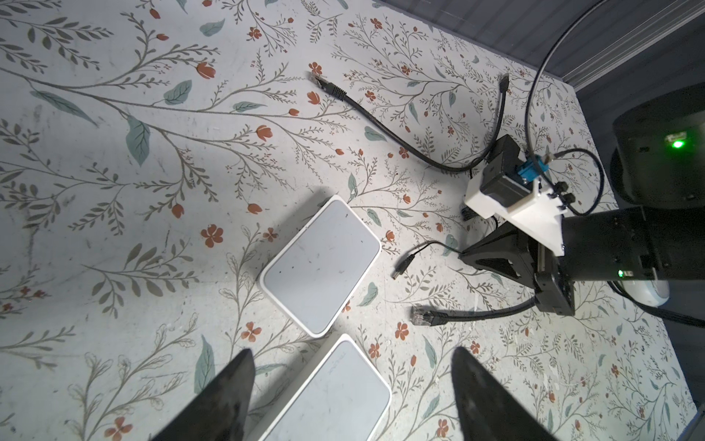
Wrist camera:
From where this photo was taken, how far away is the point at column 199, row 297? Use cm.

About 18.9 cm.

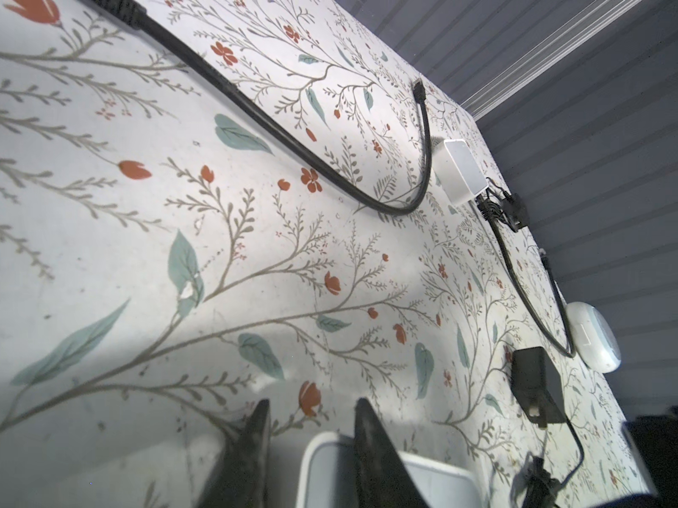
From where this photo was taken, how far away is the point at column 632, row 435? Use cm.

About 12.7 cm.

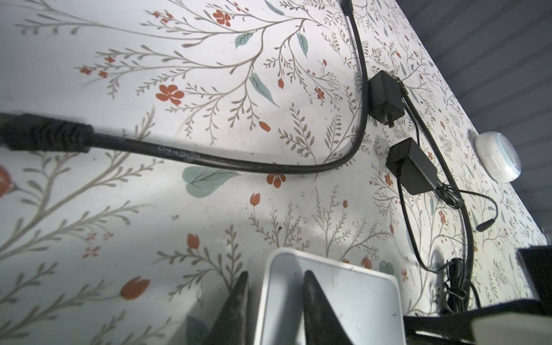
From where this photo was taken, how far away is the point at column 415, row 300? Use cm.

About 17.0 cm.

